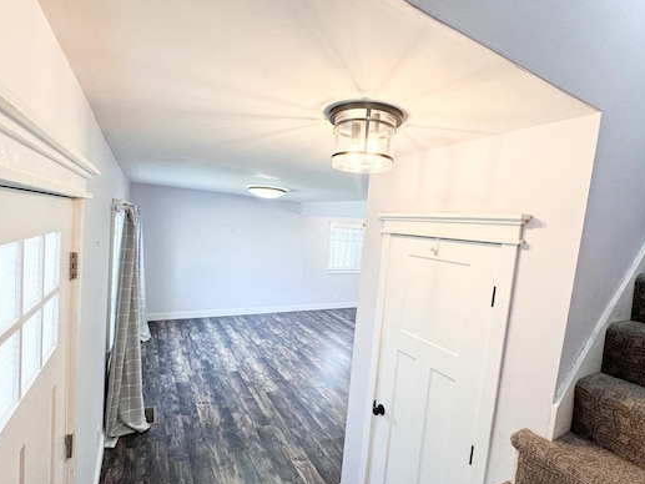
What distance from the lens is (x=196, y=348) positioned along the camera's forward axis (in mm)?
4853

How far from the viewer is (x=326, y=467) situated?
2610 mm

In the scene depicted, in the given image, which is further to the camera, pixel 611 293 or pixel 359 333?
pixel 359 333

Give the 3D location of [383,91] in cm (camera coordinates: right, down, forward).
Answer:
(20, -47, 107)

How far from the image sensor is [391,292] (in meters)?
1.92

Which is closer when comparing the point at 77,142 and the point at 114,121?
the point at 77,142

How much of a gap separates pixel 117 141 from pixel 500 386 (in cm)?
251

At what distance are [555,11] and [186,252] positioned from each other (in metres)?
6.10

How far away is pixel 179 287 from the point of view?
6.08 metres

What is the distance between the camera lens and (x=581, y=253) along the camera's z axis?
43.8 inches

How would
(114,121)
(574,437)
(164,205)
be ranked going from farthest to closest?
(164,205) > (114,121) > (574,437)

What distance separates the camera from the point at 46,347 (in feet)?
3.56

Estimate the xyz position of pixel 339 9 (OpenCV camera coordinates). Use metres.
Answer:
(0.04, -0.47, 0.70)

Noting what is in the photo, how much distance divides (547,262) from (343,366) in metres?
3.88

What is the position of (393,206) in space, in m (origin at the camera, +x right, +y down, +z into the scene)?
(0.43, -0.21, 2.00)

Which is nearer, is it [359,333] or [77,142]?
[77,142]

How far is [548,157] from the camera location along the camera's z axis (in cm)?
120

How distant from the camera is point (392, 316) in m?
1.90

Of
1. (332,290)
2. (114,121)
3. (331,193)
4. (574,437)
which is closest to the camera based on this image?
(574,437)

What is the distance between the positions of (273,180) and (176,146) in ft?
4.40

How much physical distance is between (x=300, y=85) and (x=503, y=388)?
4.50ft

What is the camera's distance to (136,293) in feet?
9.89

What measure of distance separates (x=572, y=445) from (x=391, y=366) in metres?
0.92
